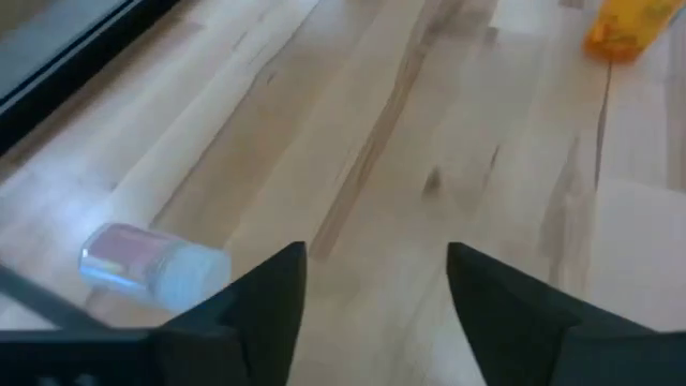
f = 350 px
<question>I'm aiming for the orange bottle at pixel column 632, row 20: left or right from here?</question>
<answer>right</answer>
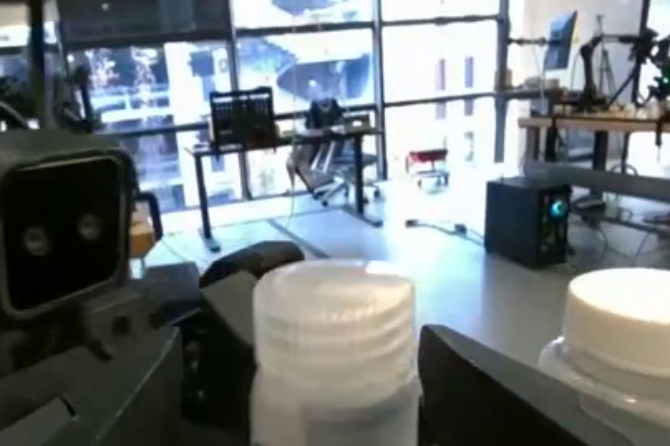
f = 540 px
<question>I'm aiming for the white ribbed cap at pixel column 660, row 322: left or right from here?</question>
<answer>right</answer>
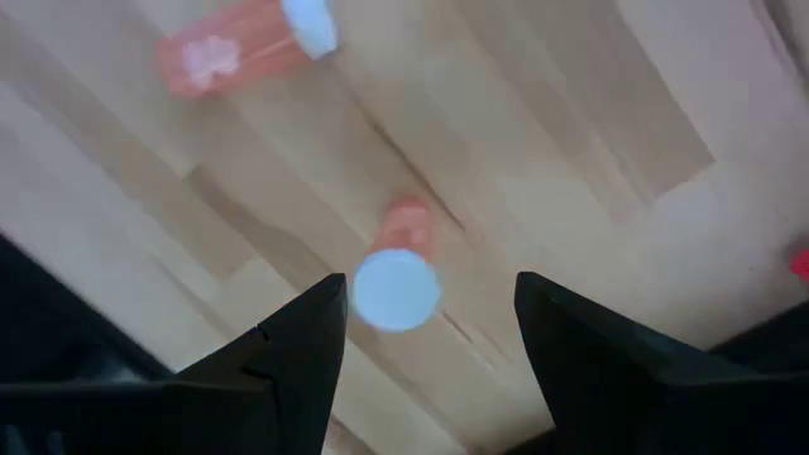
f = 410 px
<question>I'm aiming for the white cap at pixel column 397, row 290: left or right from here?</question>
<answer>left</answer>
